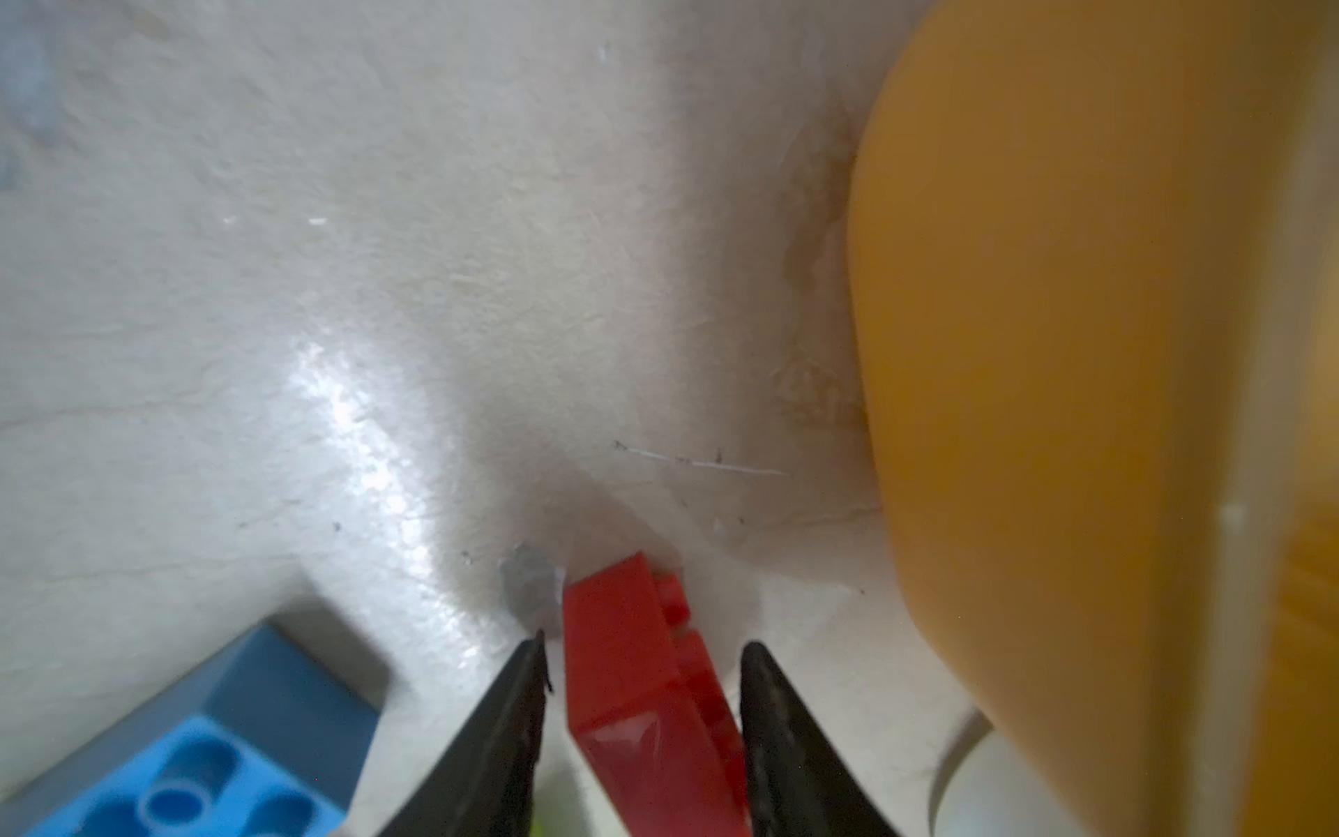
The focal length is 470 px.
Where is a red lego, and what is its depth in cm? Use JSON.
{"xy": [653, 727], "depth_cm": 7.3}
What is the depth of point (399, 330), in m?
0.081
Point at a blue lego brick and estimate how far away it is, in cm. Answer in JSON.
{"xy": [239, 754], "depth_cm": 7.5}
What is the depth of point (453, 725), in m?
0.104
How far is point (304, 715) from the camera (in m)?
0.085
